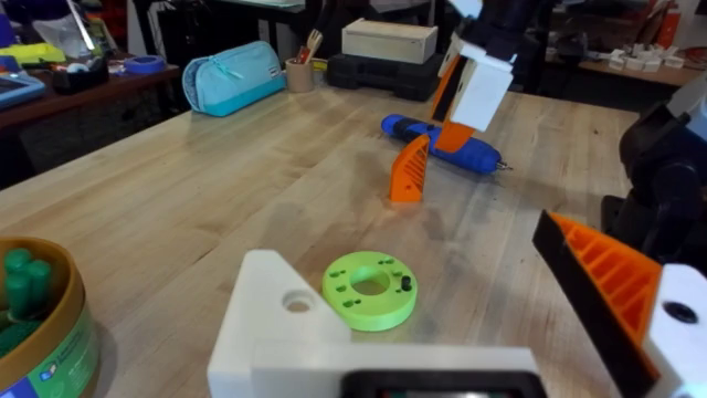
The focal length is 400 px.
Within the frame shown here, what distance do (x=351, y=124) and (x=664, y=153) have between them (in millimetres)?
458

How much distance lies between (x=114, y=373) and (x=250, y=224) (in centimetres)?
19.9

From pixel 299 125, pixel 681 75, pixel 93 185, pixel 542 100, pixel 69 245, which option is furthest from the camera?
pixel 681 75

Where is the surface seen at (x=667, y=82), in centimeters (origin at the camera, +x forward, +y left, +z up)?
(146.7, -115.9, 44.0)

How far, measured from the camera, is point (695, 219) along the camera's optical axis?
34.8 cm

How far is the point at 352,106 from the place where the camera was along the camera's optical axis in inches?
30.70

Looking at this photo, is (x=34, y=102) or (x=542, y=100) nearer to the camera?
(x=542, y=100)

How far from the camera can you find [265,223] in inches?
18.48

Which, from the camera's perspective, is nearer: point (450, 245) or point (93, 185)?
point (450, 245)

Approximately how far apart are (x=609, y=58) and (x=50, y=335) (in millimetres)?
1904

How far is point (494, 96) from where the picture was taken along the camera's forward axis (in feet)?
1.10

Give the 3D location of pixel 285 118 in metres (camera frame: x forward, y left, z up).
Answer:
(0.725, 0.117, 0.152)

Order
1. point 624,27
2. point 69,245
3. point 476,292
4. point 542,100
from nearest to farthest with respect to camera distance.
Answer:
point 476,292, point 69,245, point 542,100, point 624,27

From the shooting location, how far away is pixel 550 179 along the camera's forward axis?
57.2 centimetres

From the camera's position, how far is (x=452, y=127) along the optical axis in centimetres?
36.2

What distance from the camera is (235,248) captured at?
0.43 metres

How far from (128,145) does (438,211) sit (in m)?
0.48

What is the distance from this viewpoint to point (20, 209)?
0.48 m

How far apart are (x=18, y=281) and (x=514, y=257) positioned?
439 millimetres

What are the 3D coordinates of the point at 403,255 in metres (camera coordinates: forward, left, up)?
(0.430, -0.057, -0.056)

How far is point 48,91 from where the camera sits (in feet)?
3.74

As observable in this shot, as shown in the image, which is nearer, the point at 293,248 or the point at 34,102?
the point at 293,248

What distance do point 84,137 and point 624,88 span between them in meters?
2.65
